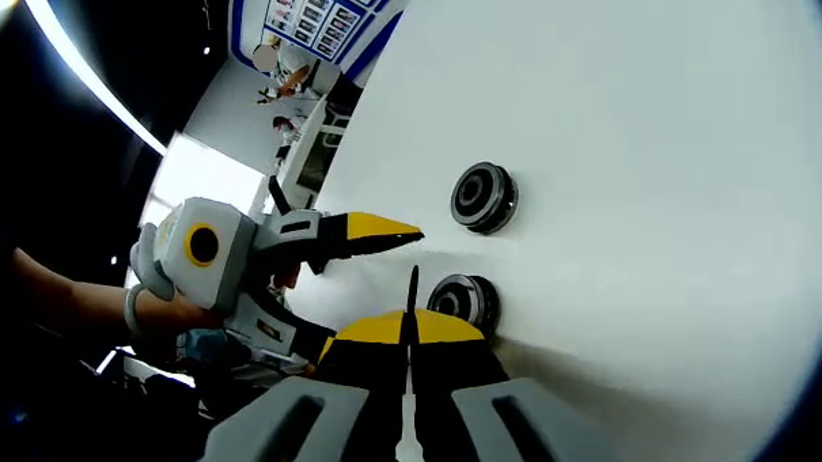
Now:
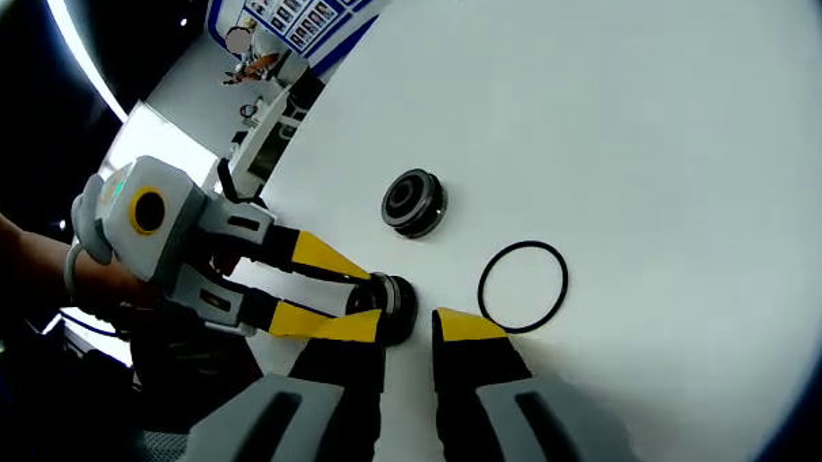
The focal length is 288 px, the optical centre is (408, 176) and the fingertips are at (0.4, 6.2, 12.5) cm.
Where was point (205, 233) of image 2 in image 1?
[260, 250]
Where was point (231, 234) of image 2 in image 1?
[286, 240]
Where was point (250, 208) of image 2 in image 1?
[301, 212]
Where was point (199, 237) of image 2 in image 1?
[254, 255]
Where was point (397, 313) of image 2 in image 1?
[483, 316]
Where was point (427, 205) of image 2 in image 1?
[500, 199]
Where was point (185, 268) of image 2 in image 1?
[243, 297]
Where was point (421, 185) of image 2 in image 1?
[491, 179]
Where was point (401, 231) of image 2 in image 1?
[475, 229]
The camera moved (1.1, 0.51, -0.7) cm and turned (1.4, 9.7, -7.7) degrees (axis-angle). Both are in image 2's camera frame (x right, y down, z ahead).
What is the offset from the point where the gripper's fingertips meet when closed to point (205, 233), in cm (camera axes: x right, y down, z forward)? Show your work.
In image 1: (260, 250)
Lens distortion: too large to triangulate
Estimated depth: about 15.4 cm
Right of the camera: about -13.5 cm
Down from the camera: about 3.8 cm
From the fingertips = (right, down, depth) - fingertips = (-13.5, 3.8, 15.4) - (0.4, 6.2, 12.5) = (-13.9, -2.4, 2.9) cm
Would closing now pinch that exact spot? no
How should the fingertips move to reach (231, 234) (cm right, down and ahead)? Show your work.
In image 1: (286, 240)
Lens distortion: too large to triangulate
Estimated depth: about 15.5 cm
Right of the camera: about -11.2 cm
Down from the camera: about 3.7 cm
From the fingertips = (right, down, depth) - fingertips = (-11.2, 3.7, 15.5) - (0.4, 6.2, 12.5) = (-11.6, -2.5, 3.0) cm
Would closing now pinch that exact spot? no
